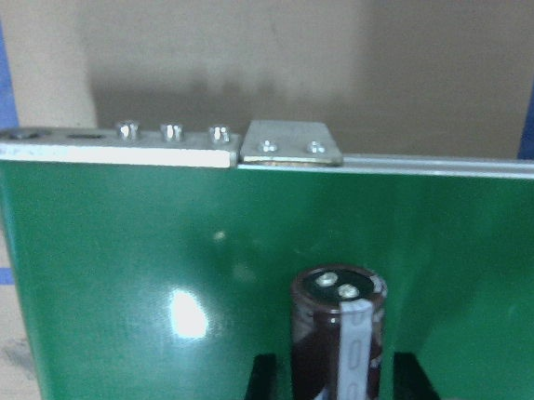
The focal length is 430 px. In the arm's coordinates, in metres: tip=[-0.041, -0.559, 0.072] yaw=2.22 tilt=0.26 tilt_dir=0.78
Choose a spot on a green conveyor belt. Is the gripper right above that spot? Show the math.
Green conveyor belt: at (483, 261)
Spot straight below the gripper: (333, 379)
Gap right in the image ≈ 0.054 m
Gap up in the image ≈ 0.043 m
Image right, in the arm's axes = (cos(yaw), sin(yaw)) = (cos(2.22), sin(2.22)) = (-0.605, 0.797)
Image up, in the arm's axes = (-sin(yaw), cos(yaw)) = (-0.797, -0.605)
Move = gap right × image right + gap up × image up = 0.054 × (-0.605, 0.797) + 0.043 × (-0.797, -0.605) = (-0.067, 0.017) m
Goal = tip + move = (-0.041, -0.559) + (-0.067, 0.017) = (-0.108, -0.542) m
Distance to move = √((-0.067)² + 0.017²) = 0.069 m
Lined up (within 0.02 m)? 0.069 ≥ 0.02, so no
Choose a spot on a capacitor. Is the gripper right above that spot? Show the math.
Capacitor: at (338, 363)
Spot straight below the gripper: (333, 379)
Gap right in the image ≈ -0.001 m
Gap up in the image ≈ 0.026 m
Image right, in the arm's axes = (cos(yaw), sin(yaw)) = (cos(2.22), sin(2.22)) = (-0.605, 0.797)
Image up, in the arm's axes = (-sin(yaw), cos(yaw)) = (-0.797, -0.605)
Move = gap right × image right + gap up × image up = -0.001 × (-0.605, 0.797) + 0.026 × (-0.797, -0.605) = (-0.020, -0.017) m
Goal = tip + move = (-0.041, -0.559) + (-0.020, -0.017) = (-0.061, -0.576) m
Distance to move = √((-0.020)² + (-0.017)²) = 0.026 m
Lined up (within 0.02 m)? 0.026 ≥ 0.02, so no
